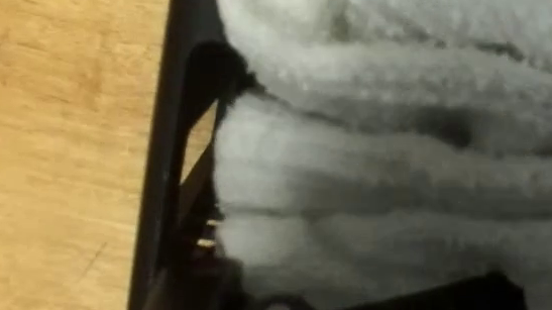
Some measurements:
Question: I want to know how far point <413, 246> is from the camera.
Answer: 126 mm

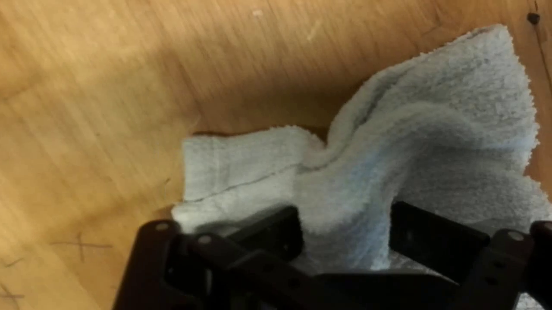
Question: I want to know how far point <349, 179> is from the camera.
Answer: 121 mm

